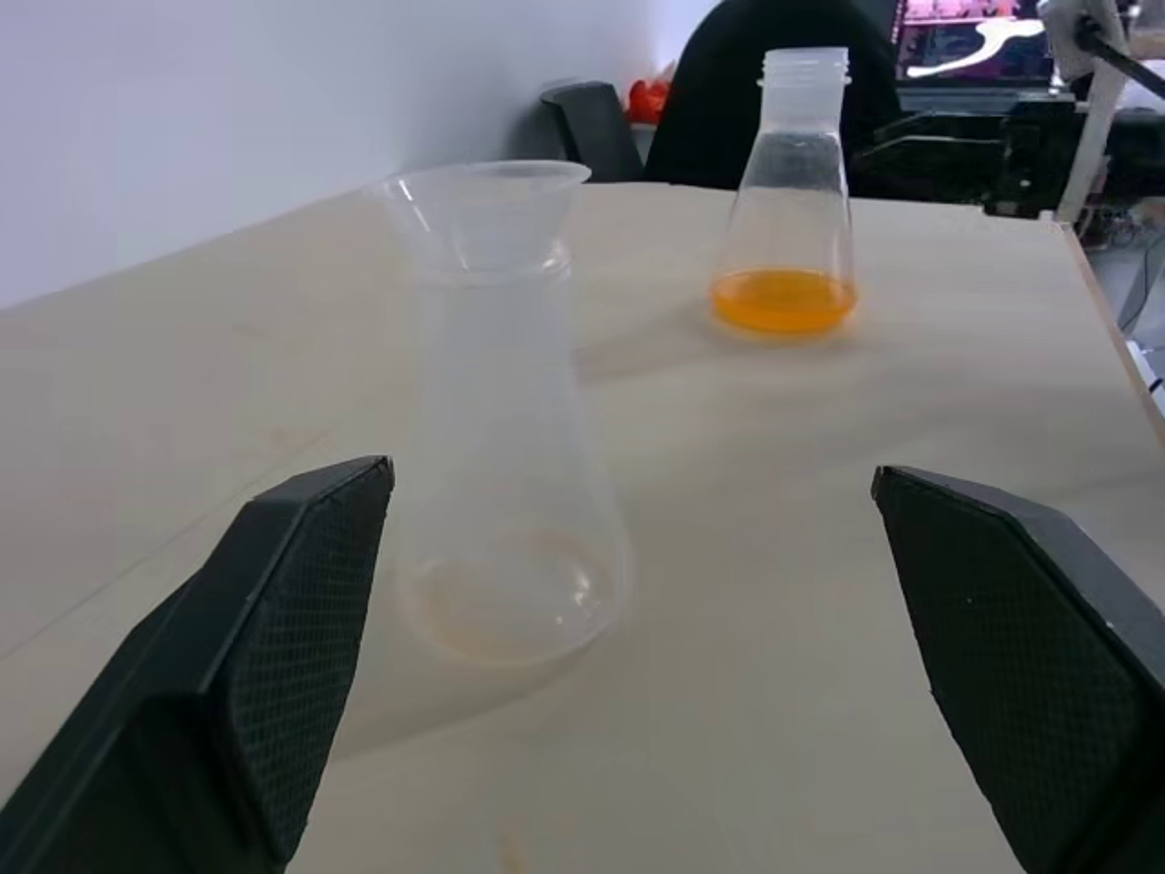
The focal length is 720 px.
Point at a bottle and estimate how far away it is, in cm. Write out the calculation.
Pixel: (787, 263)
Edges: (784, 51), (784, 334)
Size in the image = 334 − 51 = 283 px
True size ≈ 15.7 cm
Distance from the camera = focal length × true size ÷ size in the image = 720 × 15.7 ÷ 283 = 39.9 cm
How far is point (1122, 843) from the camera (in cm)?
6.0
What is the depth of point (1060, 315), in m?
0.472
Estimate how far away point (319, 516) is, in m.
0.075
